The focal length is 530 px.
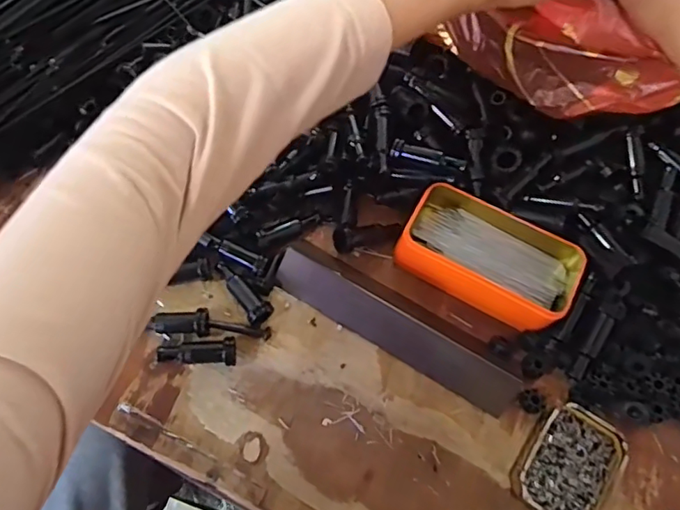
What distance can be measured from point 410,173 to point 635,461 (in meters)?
0.294

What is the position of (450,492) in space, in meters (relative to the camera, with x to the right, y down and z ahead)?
(0.083, 0.185, 0.440)

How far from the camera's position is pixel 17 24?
1.449 ft

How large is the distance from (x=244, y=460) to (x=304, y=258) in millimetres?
176

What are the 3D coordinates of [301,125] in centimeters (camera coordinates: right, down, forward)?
(-2.3, -7.5, 30.5)

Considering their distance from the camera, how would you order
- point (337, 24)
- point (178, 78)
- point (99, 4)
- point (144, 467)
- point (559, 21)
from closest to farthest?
point (178, 78) < point (337, 24) < point (559, 21) < point (99, 4) < point (144, 467)

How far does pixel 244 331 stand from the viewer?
457 millimetres

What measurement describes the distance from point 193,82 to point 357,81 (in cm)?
10.3

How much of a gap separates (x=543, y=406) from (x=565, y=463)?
4.4cm

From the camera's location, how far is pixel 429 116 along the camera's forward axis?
49.1 centimetres

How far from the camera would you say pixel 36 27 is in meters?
0.450

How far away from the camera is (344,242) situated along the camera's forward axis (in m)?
0.478

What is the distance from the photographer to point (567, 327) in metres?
0.485

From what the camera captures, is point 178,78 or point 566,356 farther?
point 566,356

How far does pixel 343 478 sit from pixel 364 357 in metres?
0.098

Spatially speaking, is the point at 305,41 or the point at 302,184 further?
the point at 302,184

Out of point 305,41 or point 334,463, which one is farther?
point 334,463

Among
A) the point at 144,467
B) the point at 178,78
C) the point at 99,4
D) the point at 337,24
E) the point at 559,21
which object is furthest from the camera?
the point at 144,467

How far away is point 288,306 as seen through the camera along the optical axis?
18.81 inches

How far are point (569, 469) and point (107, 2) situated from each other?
1.878 feet

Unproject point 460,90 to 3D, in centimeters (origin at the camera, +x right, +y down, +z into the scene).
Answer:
(10.9, -15.3, 51.5)

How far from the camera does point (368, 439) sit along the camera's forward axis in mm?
444

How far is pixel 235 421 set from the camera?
1.420ft
